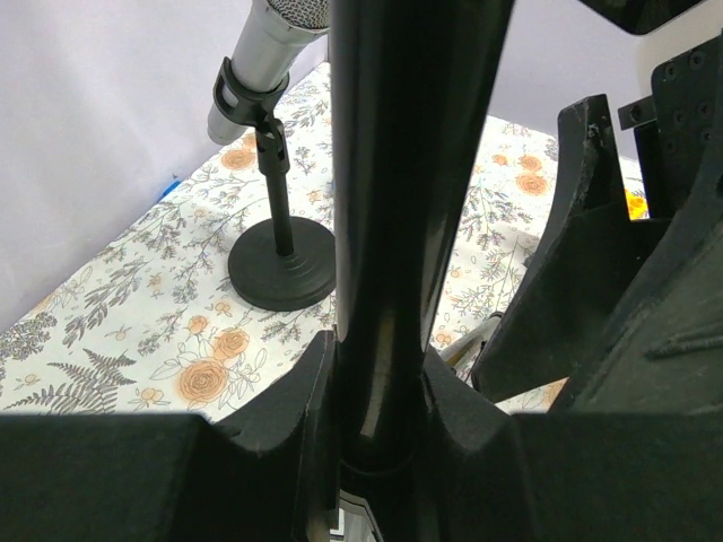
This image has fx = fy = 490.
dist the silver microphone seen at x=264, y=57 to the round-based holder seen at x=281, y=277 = 221 millimetres
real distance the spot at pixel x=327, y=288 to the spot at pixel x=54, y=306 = 250 millimetres
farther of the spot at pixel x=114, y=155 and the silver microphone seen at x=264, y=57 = The spot at pixel x=114, y=155
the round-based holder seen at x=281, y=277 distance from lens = 462 millimetres
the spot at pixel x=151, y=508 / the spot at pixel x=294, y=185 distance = 550 millimetres
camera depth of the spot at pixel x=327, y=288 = 465 millimetres
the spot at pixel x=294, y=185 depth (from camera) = 569 millimetres
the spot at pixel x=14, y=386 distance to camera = 406 millimetres
